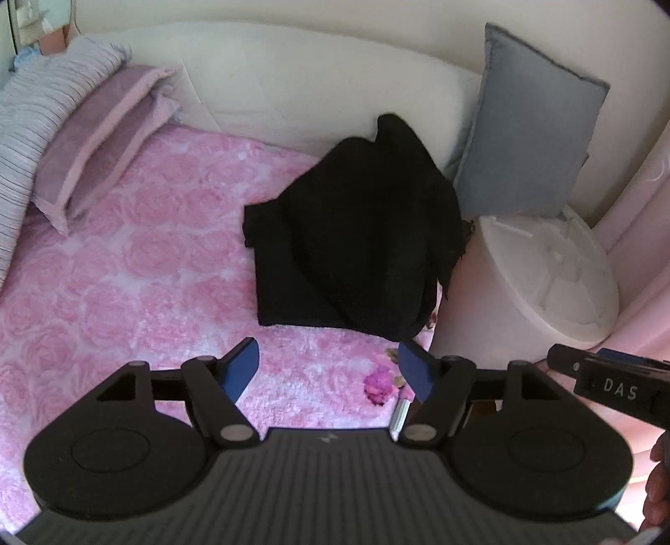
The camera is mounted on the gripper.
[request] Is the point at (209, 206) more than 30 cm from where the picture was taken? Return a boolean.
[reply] True
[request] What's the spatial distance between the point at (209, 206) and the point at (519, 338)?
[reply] About 72.4 cm.
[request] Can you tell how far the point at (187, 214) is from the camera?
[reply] About 59.1 cm.
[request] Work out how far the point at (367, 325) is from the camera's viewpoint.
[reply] About 44.7 cm.
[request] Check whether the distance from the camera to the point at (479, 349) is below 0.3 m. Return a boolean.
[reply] False
